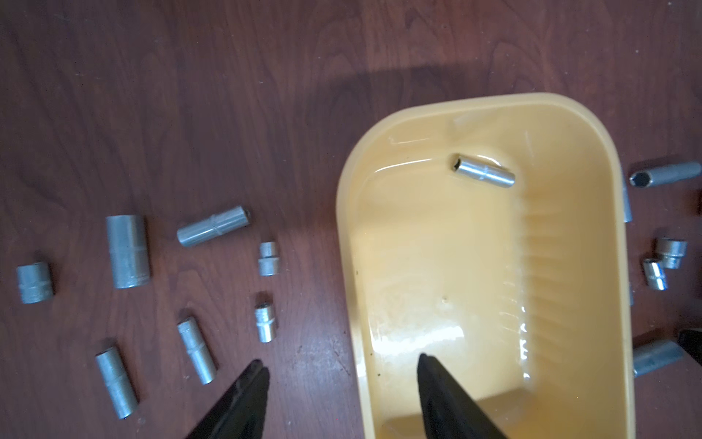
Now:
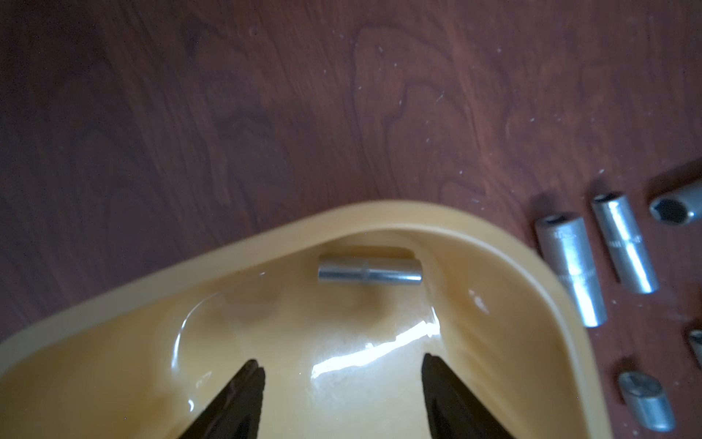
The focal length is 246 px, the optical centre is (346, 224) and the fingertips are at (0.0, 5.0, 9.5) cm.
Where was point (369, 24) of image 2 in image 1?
[504, 40]
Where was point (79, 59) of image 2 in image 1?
[345, 12]
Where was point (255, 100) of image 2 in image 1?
[436, 63]
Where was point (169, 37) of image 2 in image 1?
[398, 15]
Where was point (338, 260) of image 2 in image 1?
[468, 163]
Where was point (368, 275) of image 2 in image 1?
[485, 174]
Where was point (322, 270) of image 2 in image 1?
[460, 165]
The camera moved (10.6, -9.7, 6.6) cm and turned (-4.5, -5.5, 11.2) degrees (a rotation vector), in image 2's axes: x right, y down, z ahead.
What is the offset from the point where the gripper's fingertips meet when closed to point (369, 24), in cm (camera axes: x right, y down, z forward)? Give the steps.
Same point in image 1: (504, 40)
Lens distortion: small
Corrected for the turn = (504, 40) rotated by (4.5, 5.5, -11.2) degrees = (505, -40)
Parallax in x = 505 - 369 = 136 px
Pixels from centre = 505 - 346 = 159 px
Depth = (focal length * move right - pixels from centre * move ahead) / parallax = (246 * 10.6 - 159 * 6.6) / 136 = (2607.6 - 1049.4) / 136 = 1558.2 / 136 = 11.5 cm
Right of the camera: about 1.1 cm
Down from the camera: about -8.8 cm
From the fingertips = (right, down, depth) - fingertips = (1.1, -8.8, 11.5) - (0.0, 5.0, 9.5) = (1.1, -13.8, 2.0) cm
Would closing now pinch that exact spot? no
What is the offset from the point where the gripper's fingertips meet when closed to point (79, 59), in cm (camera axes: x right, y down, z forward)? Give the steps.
Same point in image 1: (345, 12)
Lens distortion: small
Corrected for the turn = (345, 12) rotated by (4.5, 5.5, -11.2) degrees = (323, -21)
Parallax in x = 323 - 79 = 244 px
Pixels from centre = 323 - 346 = -23 px
Depth = (focal length * move right - pixels from centre * move ahead) / parallax = (246 * 10.6 - (-23) * 6.6) / 244 = (2607.6 - (-151.8)) / 244 = 2759.4 / 244 = 11.3 cm
Right of the camera: about -12.3 cm
Down from the camera: about -7.1 cm
From the fingertips = (right, down, depth) - fingertips = (-12.3, -7.1, 11.3) - (0.0, 5.0, 9.5) = (-12.3, -12.1, 1.8) cm
Would closing now pinch that exact spot? no
